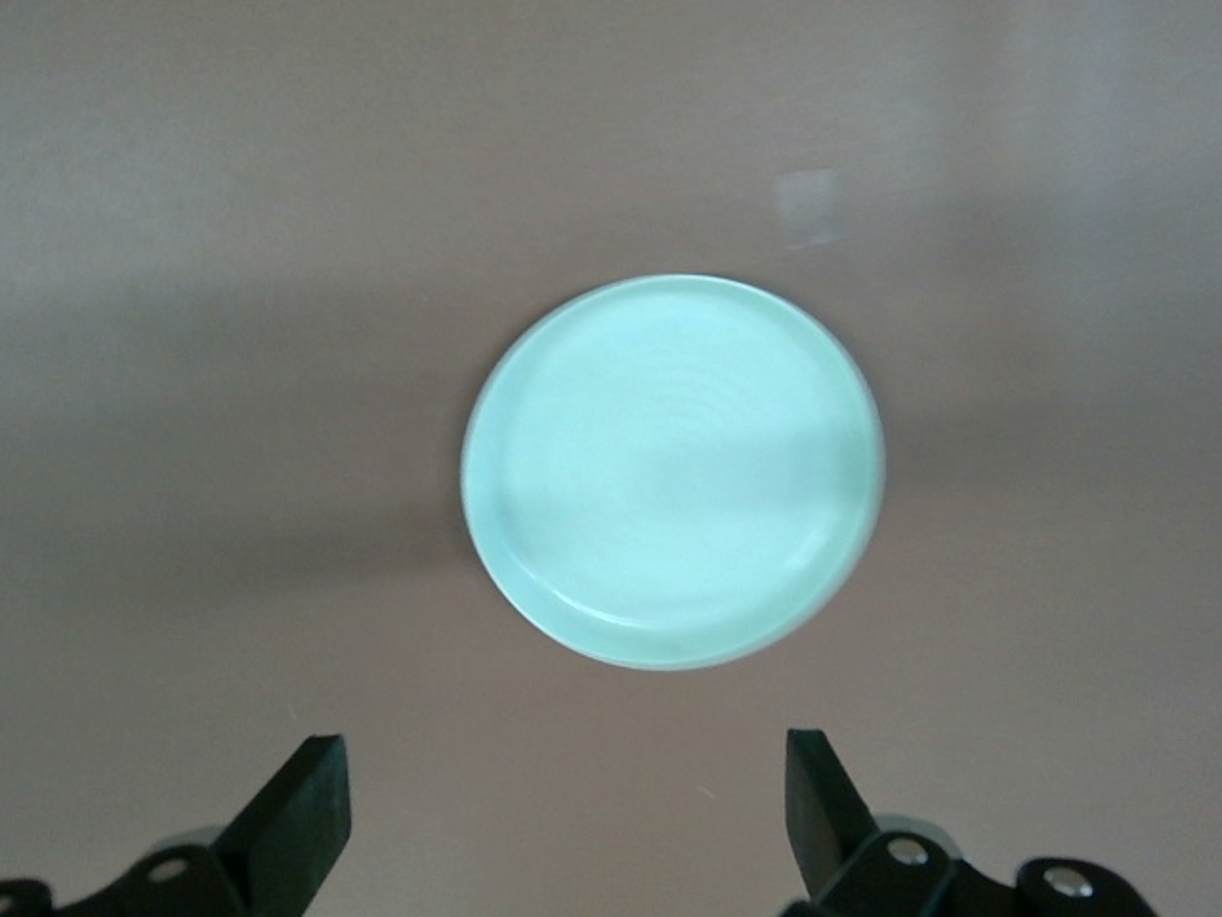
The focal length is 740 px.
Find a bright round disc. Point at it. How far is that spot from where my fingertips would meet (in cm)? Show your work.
Where the fingertips would meet: pixel (570, 746), depth ≈ 16.4 cm
Bright round disc: pixel (673, 453), depth ≈ 34.4 cm
Forward = object depth - fingertip depth = 34.4 - 16.4 = 18.0 cm
Right of the fingertips ≈ 3.6 cm
Down from the fingertips ≈ -6.8 cm
Distance = √(forward² + right² + down²) = √(18.0² + 3.6² + (-6.8)²) = 19.6 cm
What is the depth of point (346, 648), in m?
0.37
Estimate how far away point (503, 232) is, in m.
0.31
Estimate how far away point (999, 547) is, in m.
0.38
